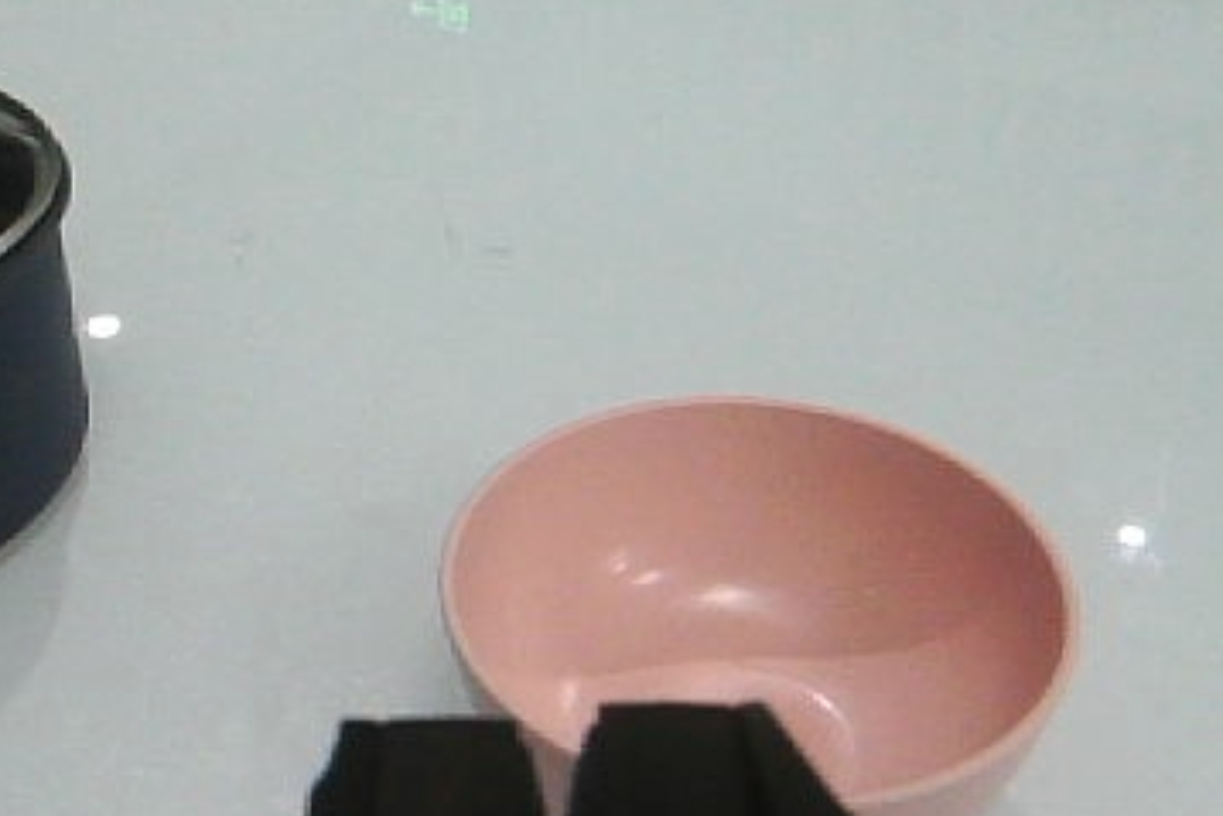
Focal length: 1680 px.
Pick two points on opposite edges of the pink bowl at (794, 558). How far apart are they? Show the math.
True size ≈ 13.1 cm
Opposite edges: (442, 568), (1067, 663)
Apparent size = √((1067 − 442)² + (663 − 568)²) = 632 px
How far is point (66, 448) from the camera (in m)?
0.463
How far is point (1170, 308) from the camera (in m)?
0.558
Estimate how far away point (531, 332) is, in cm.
55.1
